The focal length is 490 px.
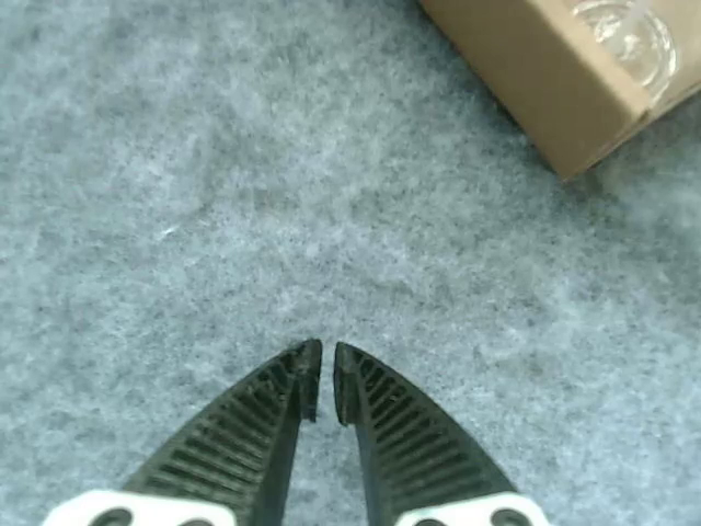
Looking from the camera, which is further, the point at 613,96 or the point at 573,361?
the point at 573,361

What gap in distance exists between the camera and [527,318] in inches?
5.40

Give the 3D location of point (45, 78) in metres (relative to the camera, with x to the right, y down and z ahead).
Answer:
(-0.097, -0.057, 0.151)

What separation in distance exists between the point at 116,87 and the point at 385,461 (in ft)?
0.438

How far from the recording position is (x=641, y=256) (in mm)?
139

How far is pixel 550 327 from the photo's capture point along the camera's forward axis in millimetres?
137

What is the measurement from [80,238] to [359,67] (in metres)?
0.096

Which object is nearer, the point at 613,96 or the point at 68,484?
the point at 613,96

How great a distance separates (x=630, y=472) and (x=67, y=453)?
0.152 metres

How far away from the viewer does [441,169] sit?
0.143m

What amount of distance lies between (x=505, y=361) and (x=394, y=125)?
0.074 meters

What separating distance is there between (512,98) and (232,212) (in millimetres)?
84

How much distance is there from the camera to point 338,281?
0.459 feet

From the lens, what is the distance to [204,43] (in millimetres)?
151

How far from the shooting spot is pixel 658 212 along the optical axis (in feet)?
0.460

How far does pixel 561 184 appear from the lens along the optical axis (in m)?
0.142

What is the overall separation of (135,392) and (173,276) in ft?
0.110

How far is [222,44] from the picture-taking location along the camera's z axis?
0.150 metres

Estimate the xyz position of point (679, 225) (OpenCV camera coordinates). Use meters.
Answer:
(0.089, -0.011, 0.139)

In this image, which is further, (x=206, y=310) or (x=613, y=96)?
(x=206, y=310)

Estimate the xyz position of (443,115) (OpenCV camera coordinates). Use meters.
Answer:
(0.023, -0.043, 0.145)
